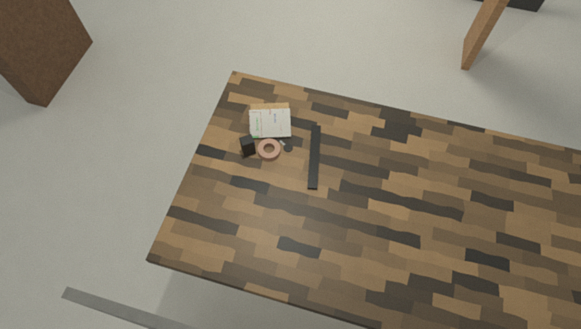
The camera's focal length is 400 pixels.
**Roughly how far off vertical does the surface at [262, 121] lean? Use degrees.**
63

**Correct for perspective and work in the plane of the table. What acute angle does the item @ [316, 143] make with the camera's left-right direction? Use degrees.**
85

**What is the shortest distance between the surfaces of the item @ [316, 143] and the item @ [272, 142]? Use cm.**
8

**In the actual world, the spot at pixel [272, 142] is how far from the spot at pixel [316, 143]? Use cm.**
12

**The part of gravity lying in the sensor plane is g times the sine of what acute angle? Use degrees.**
28

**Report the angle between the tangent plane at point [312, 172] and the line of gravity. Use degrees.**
90

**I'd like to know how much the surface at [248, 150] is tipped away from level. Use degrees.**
90

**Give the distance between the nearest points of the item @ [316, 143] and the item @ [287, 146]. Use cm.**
5

